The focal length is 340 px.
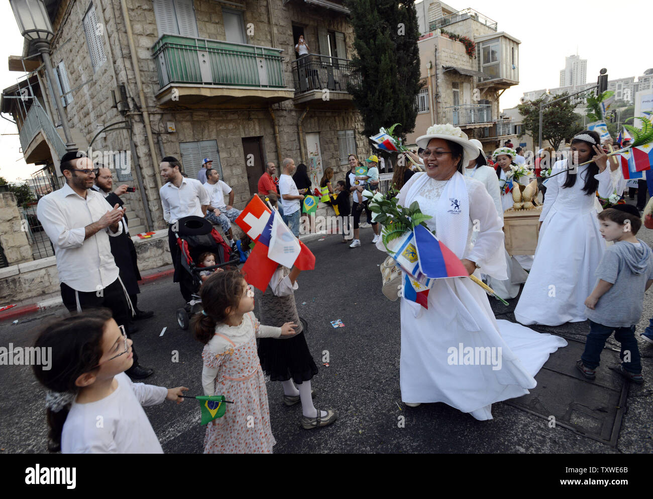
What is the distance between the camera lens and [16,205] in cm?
696

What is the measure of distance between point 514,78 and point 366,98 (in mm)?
23550

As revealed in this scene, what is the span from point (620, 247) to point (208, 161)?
802 cm

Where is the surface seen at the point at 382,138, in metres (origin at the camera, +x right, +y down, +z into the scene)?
(0.61, -1.21, 3.71)

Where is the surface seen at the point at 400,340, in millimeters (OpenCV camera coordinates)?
(843, 1039, 3893)

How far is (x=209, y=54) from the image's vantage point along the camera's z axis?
10.7 metres

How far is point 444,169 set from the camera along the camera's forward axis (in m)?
2.59

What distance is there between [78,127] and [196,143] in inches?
262

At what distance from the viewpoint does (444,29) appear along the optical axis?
92.3ft

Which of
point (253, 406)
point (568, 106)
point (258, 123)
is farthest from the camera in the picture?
point (568, 106)

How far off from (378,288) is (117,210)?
12.5 ft

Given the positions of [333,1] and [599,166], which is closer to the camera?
[599,166]

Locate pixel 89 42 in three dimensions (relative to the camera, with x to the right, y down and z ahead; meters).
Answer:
(-7.83, -6.84, 11.21)

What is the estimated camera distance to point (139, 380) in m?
3.62

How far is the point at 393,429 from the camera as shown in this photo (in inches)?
100

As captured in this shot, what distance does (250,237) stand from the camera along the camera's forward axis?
2.54m

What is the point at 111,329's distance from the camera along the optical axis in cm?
151

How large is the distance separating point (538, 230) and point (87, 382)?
5347mm

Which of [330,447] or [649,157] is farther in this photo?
[649,157]

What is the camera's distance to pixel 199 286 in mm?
4605

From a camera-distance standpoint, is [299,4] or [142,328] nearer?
[142,328]

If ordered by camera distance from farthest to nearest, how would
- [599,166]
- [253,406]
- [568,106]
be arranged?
1. [568,106]
2. [599,166]
3. [253,406]

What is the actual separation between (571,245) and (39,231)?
10544 millimetres
